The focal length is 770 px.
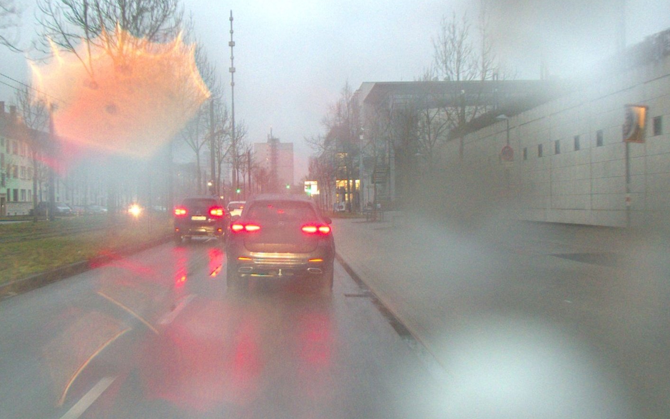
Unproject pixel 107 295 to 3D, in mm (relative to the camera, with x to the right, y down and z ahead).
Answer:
(-3668, 1324, 12241)

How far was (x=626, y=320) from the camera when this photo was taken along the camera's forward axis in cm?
907

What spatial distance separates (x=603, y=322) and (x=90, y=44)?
19.1 metres

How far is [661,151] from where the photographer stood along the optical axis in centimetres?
2596

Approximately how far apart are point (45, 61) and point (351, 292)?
54.0ft

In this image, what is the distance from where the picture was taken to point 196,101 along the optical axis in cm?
3798

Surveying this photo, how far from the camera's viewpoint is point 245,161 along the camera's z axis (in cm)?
1227

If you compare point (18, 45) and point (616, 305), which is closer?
point (616, 305)

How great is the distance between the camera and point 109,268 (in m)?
16.5

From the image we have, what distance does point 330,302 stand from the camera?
1230 cm

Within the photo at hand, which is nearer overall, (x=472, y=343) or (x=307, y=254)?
(x=472, y=343)

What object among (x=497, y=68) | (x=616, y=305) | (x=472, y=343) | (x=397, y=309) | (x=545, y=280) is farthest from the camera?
(x=497, y=68)

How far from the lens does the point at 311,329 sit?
1227cm

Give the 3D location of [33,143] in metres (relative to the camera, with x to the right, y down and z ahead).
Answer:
(-20.17, -4.22, 50.57)

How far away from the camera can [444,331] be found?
897 cm

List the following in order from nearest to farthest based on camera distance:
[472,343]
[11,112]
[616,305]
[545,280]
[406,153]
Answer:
[472,343], [616,305], [545,280], [406,153], [11,112]

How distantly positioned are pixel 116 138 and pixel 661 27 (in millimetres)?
18693

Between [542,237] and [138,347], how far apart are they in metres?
19.6

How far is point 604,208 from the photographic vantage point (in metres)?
30.7

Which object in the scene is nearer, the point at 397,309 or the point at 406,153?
the point at 397,309

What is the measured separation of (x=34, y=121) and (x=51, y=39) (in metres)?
29.6

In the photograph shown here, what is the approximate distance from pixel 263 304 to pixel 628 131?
11289 mm

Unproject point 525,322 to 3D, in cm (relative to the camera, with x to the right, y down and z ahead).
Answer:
(227, 128, 925)
